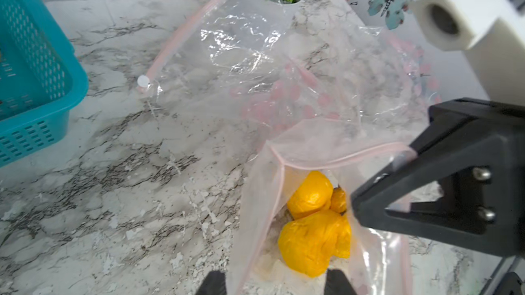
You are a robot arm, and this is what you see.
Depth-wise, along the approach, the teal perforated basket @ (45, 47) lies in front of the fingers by 24 cm.
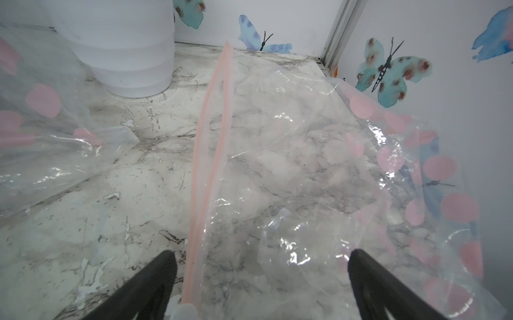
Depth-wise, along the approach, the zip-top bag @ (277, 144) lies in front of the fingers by 16 cm.
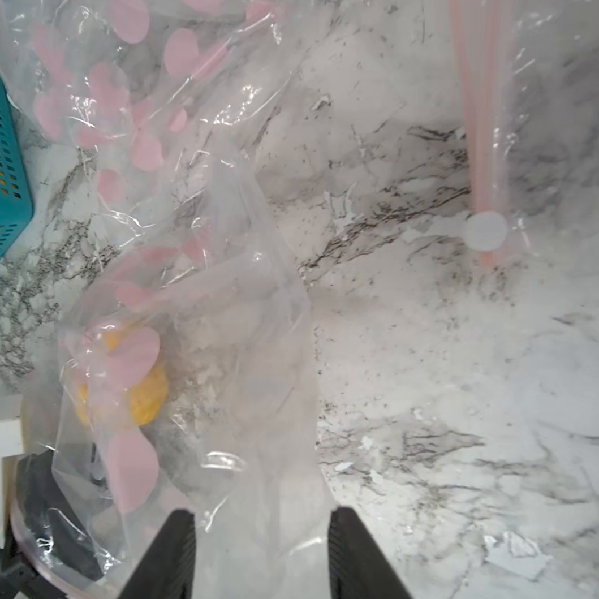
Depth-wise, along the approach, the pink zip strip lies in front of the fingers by 14 cm.
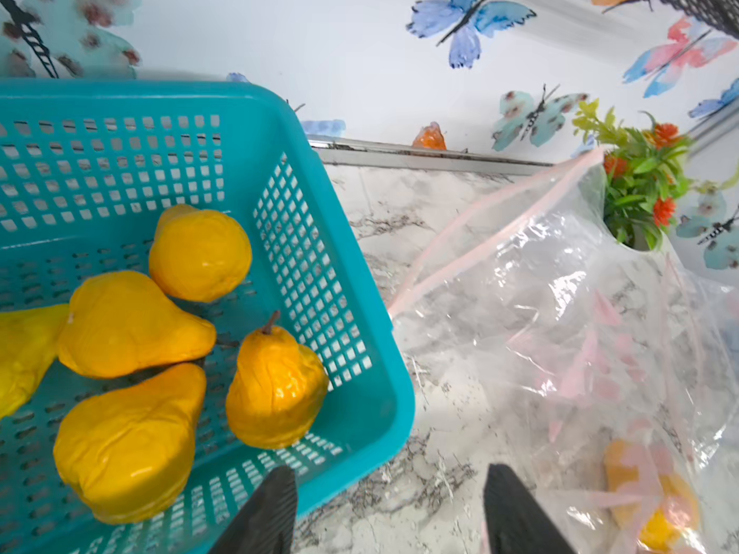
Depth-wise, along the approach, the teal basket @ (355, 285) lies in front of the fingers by 14 cm.
